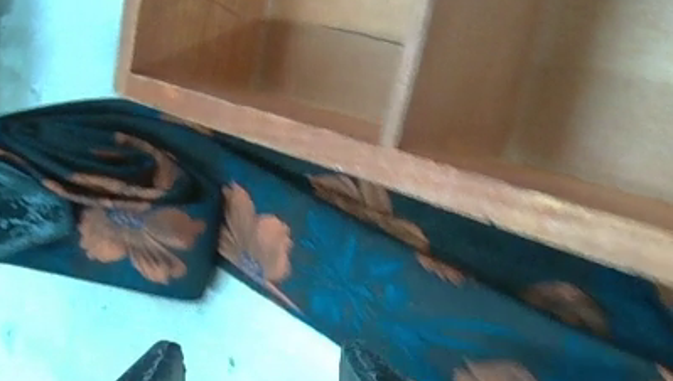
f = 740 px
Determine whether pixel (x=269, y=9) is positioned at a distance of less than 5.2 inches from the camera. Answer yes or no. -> No
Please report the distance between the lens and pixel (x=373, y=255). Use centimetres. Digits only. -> 18.7
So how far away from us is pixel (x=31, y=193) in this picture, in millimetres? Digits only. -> 208
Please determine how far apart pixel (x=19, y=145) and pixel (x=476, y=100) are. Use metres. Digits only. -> 0.140
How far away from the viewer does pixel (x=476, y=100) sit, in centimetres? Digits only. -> 15.5
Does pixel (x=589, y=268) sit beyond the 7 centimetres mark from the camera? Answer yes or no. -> Yes
